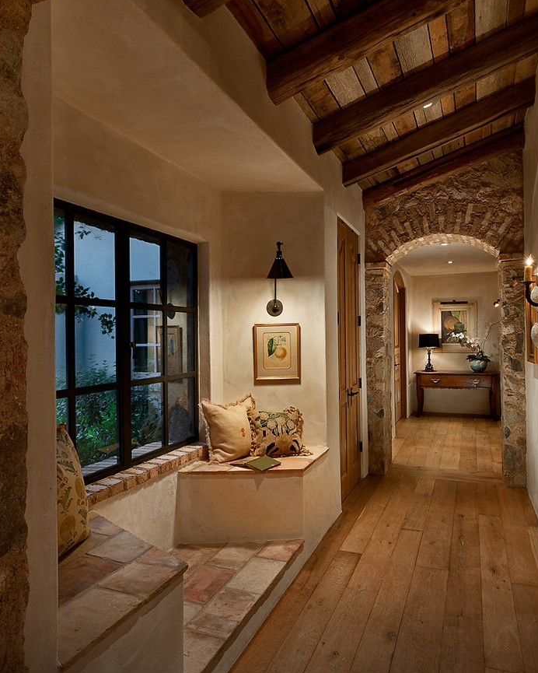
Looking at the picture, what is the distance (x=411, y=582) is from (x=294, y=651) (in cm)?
94

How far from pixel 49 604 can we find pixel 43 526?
178 millimetres

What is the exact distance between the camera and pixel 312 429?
3674 mm

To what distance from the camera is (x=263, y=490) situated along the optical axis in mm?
3186

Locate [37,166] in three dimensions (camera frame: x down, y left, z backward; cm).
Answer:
(-38, 52, -116)

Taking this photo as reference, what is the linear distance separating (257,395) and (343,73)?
2090mm

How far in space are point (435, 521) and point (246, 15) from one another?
11.4 feet

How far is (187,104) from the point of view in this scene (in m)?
2.26

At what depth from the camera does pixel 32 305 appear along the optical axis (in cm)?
115

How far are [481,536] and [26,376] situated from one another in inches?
135

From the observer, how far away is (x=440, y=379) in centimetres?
867

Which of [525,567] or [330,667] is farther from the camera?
[525,567]

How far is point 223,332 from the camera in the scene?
371 centimetres

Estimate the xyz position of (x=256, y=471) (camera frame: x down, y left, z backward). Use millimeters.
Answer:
(804, 73, -3151)

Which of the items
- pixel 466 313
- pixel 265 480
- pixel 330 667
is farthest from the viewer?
pixel 466 313

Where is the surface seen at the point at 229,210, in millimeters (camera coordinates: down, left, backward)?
(-892, 279, -3711)

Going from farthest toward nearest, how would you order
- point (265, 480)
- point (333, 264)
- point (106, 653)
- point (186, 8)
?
1. point (333, 264)
2. point (265, 480)
3. point (186, 8)
4. point (106, 653)

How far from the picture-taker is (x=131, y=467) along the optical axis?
284cm

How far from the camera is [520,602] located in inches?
109

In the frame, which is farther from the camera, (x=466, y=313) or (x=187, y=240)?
(x=466, y=313)

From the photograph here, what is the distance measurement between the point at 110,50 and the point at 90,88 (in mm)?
325

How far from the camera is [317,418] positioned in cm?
367

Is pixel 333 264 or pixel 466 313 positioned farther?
pixel 466 313
